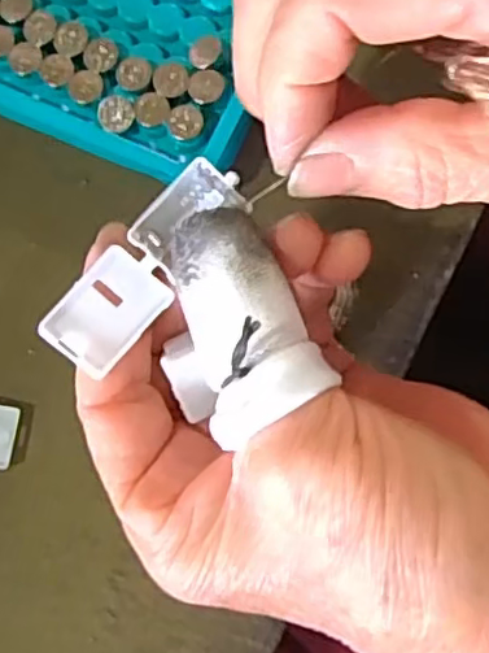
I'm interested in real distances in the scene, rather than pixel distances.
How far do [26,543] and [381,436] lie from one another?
0.138 metres

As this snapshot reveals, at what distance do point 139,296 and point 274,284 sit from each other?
0.033m

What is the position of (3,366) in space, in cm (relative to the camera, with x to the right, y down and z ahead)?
(-8.0, 1.3, 25.3)

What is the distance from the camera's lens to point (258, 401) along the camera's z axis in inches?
6.25

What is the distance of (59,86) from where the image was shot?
24.2cm

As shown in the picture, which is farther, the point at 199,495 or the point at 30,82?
the point at 30,82

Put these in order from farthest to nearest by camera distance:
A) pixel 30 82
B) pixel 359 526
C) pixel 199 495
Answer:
pixel 30 82 > pixel 199 495 > pixel 359 526

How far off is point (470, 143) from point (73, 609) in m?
0.179

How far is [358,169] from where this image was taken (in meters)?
0.164

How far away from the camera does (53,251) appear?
25.8 centimetres

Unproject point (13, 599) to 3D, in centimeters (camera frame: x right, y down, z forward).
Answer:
(-7.2, 8.4, 24.3)

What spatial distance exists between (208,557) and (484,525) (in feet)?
0.194

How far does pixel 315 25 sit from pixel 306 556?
104 mm

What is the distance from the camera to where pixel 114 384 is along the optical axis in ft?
0.609

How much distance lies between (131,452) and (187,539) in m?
0.023

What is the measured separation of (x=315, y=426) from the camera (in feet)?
0.514

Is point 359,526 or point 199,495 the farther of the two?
point 199,495

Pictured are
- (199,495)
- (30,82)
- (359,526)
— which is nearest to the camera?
(359,526)

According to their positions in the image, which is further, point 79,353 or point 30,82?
point 30,82

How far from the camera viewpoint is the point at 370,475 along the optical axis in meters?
0.154

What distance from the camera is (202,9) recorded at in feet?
0.820

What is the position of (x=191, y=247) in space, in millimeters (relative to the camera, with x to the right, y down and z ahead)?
(-12, -17, 169)

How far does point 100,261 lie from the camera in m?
0.177
